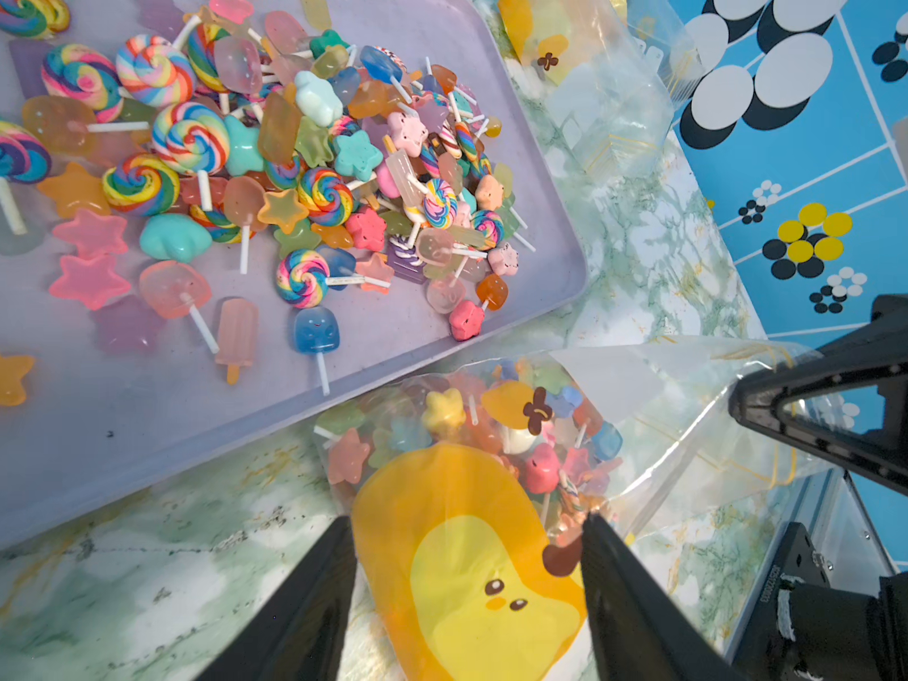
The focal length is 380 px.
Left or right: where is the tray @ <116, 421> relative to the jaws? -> From what I can see, left.
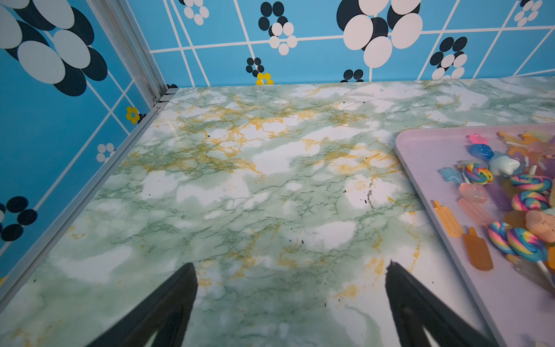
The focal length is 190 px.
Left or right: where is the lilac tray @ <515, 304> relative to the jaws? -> From what I can see, right.
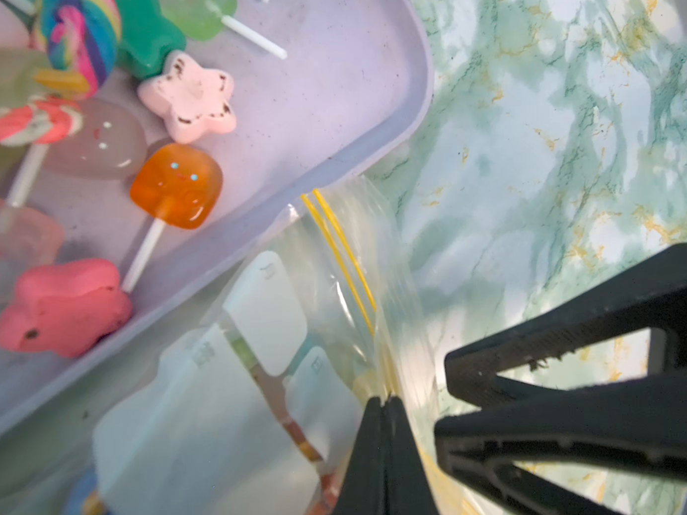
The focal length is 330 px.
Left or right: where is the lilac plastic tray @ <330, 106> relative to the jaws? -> From what I can see, left.
